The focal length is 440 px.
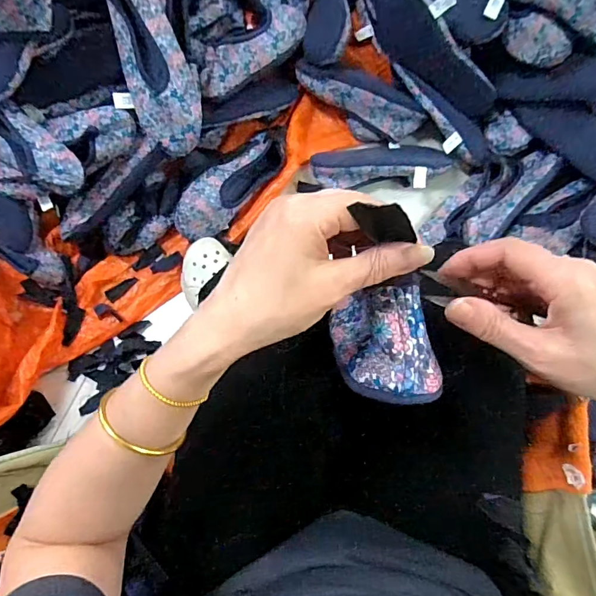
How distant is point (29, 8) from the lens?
65.8 centimetres

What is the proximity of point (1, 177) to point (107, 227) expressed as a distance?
0.565 feet

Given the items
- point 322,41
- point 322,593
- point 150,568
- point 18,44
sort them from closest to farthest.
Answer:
point 322,593, point 150,568, point 18,44, point 322,41

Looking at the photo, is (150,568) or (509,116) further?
(509,116)

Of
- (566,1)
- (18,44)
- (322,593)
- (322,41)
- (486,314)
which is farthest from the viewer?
(322,41)

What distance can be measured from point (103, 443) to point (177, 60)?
25.47 inches

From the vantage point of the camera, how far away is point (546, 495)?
45.8cm

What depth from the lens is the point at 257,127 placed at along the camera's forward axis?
0.988m

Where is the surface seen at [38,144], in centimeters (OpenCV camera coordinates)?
(-38.3, -21.8, 67.7)

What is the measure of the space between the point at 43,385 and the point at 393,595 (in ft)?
2.345

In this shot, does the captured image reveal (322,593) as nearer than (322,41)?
Yes

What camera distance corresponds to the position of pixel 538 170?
86.6cm

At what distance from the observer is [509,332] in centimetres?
26.1

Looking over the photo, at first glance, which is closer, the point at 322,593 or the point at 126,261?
the point at 322,593

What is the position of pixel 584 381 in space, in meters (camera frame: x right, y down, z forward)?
(0.159, 0.049, 0.248)

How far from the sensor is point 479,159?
891 millimetres

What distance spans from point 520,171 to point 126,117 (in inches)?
27.85

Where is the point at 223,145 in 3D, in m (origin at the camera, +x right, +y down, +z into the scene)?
(-0.156, -0.299, 0.957)

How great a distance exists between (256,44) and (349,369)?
0.737m

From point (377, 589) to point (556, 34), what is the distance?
864 millimetres

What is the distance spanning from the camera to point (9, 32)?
0.664 meters

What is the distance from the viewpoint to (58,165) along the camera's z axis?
2.239ft

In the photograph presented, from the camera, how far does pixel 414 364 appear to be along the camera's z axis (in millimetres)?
269
